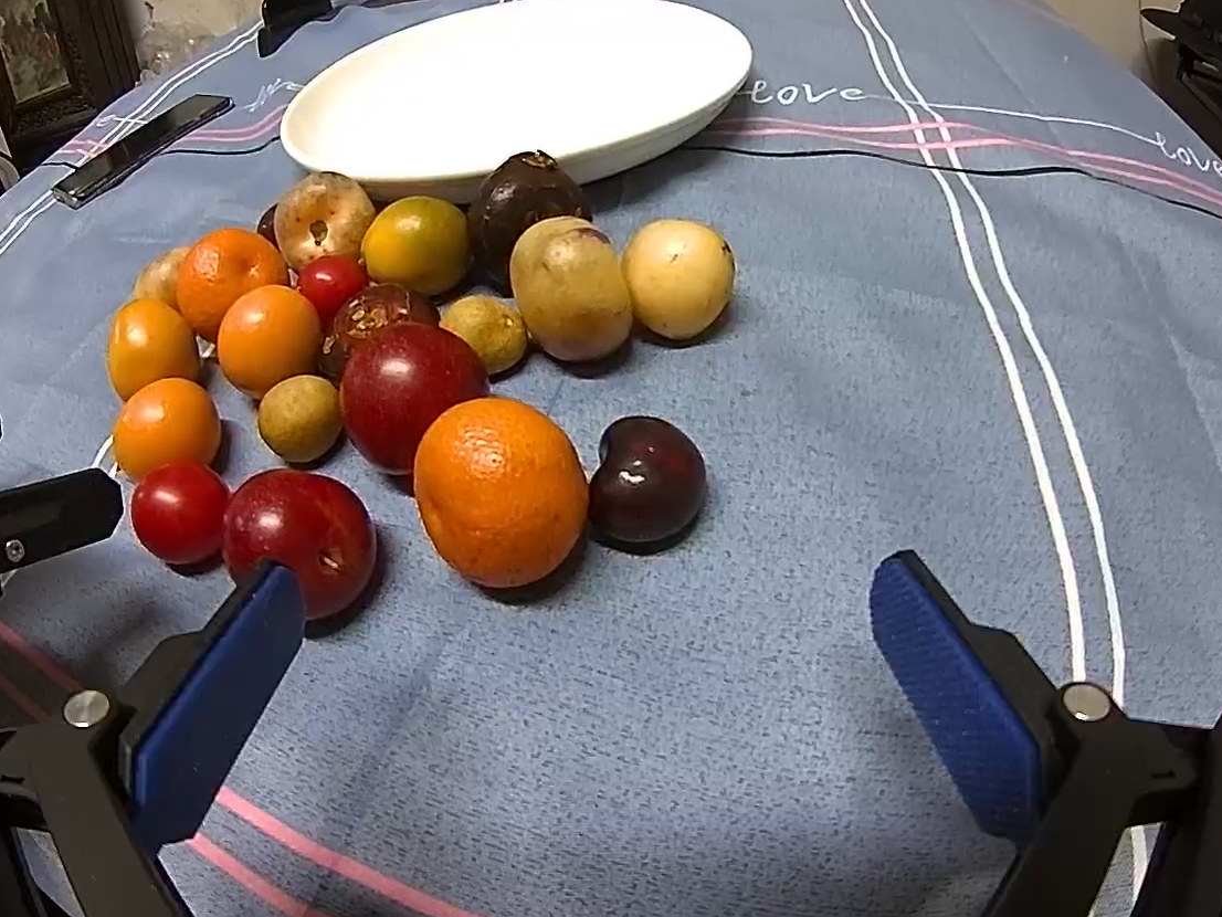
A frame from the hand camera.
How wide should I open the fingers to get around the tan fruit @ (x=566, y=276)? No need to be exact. Around 3 cm
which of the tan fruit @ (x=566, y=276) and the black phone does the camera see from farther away The black phone
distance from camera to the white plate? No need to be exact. Around 37 cm
